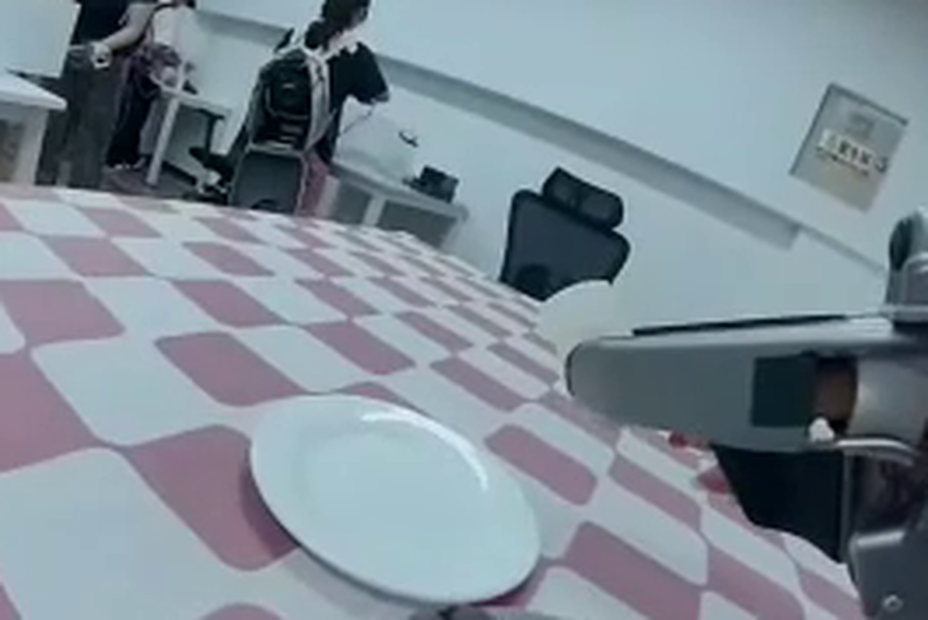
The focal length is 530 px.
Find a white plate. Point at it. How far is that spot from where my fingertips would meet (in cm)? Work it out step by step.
Where the fingertips would meet: at (464, 603), depth ~ 11.0 cm
White plate: at (390, 499), depth ~ 25.8 cm
Ahead = object depth - fingertip depth = 25.8 - 11.0 = 14.8 cm
Right of the fingertips ~ -2.7 cm
Down from the fingertips ~ 1.6 cm
Straight-line distance = sqrt(ahead**2 + right**2 + down**2) = sqrt(14.8**2 + (-2.7)**2 + 1.6**2) = 15.1 cm
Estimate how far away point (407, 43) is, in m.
3.114
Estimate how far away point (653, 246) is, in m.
2.730
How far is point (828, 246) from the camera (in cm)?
231.6
